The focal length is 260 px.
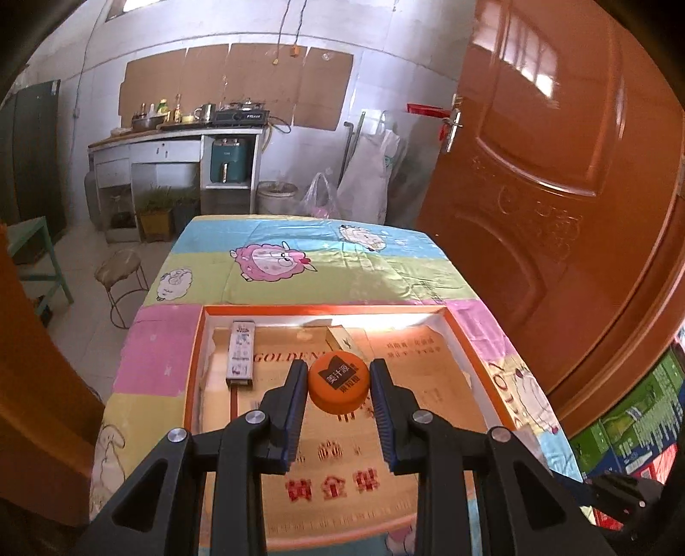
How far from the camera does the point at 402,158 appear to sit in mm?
1410

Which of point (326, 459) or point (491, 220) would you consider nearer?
point (326, 459)

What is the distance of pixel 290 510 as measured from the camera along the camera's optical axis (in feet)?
0.493

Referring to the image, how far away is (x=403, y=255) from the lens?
496mm

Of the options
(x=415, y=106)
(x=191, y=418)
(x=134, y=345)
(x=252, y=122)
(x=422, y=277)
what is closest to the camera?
(x=191, y=418)

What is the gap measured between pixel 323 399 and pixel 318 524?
5.21 inches

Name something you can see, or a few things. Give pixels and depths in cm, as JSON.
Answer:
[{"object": "tray", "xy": [195, 364], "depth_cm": 20.7}, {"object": "kitchen counter", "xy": [171, 133], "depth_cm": 100.1}]

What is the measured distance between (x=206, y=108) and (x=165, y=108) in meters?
0.351

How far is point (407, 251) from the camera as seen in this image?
514mm

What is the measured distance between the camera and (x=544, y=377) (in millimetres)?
490

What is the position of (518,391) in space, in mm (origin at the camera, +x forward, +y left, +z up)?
(280, -242, -126)

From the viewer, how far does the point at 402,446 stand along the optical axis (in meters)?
0.069

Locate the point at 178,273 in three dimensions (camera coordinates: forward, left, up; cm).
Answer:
(33.2, 23.6, 3.8)

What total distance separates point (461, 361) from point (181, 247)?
459 millimetres

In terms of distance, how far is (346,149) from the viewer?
1.734 metres

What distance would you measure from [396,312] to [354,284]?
0.094m

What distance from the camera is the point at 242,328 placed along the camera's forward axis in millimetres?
264

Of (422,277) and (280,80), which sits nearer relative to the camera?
(422,277)
